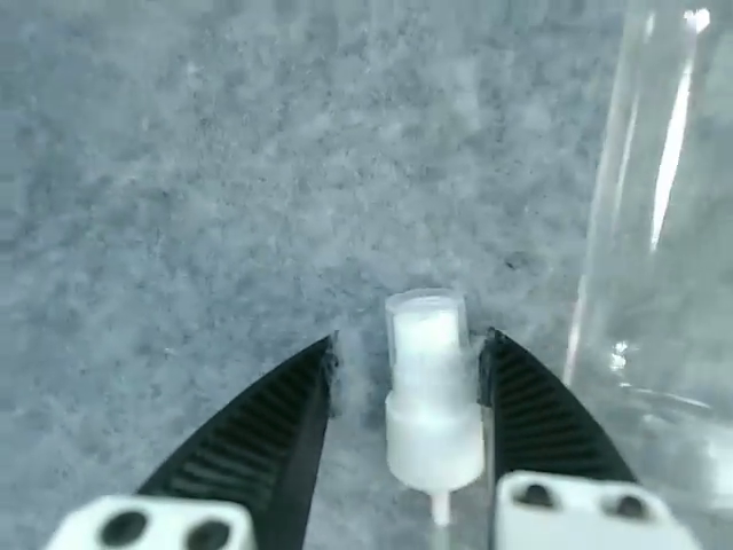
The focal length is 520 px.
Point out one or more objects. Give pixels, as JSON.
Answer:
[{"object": "clear plastic bottle", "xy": [659, 230]}]

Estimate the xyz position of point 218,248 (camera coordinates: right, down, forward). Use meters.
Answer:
(-0.037, -0.007, 0.130)

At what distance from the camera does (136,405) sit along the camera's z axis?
14.9 centimetres

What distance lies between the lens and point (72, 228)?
137mm

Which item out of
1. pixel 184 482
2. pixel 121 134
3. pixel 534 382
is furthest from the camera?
pixel 121 134

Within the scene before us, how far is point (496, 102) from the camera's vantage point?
107 millimetres

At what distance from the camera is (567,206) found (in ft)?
0.36

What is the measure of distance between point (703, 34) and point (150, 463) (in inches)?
6.81

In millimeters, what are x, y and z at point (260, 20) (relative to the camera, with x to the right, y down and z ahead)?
(-23, -55, 112)

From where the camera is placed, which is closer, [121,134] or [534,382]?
[534,382]

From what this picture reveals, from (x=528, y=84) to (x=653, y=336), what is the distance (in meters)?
0.06

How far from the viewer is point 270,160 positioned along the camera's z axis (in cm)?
12.1

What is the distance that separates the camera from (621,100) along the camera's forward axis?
10.3 cm

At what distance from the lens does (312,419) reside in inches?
4.20

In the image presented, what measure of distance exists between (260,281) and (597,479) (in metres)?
0.09

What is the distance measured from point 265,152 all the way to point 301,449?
6.6 cm

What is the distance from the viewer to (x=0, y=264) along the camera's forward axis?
0.474 feet

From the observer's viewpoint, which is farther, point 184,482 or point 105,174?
point 105,174
